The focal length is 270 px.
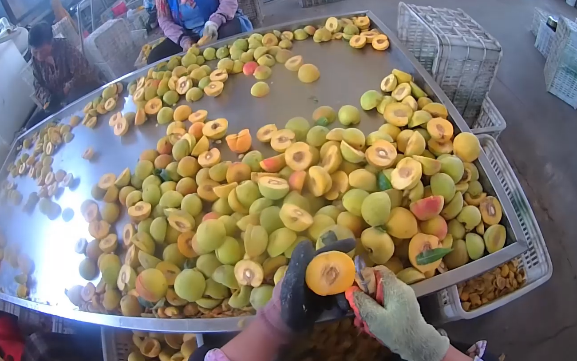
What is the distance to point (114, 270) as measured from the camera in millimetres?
530

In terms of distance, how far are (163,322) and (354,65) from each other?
2.932 ft

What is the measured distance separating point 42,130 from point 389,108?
5.443 ft

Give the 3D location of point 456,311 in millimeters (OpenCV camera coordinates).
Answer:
(399, 314, 502)

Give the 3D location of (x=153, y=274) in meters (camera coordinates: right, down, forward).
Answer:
(-0.250, 0.177, 0.442)

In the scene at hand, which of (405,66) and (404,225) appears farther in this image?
(405,66)

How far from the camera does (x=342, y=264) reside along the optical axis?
33.9cm

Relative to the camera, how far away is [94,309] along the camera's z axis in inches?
18.96

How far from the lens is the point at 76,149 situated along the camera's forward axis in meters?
0.898

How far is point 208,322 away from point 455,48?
952 millimetres

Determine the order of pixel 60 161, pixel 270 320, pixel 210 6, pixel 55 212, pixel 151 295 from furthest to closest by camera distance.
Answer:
pixel 210 6, pixel 60 161, pixel 55 212, pixel 151 295, pixel 270 320

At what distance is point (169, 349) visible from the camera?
0.609 metres

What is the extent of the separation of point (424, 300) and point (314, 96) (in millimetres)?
697

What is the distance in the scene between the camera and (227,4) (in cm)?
109.0

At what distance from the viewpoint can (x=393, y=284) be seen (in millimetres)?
307

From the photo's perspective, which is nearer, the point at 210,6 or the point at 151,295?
the point at 151,295

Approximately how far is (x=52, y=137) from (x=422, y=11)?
1697mm

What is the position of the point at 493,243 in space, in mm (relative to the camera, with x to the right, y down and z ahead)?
(405, 128, 413)

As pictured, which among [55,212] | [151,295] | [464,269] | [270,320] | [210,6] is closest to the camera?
[270,320]

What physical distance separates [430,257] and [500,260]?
0.153 metres

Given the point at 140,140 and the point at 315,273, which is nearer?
the point at 315,273

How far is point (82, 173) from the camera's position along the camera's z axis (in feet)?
2.611

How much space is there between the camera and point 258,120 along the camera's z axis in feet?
2.417
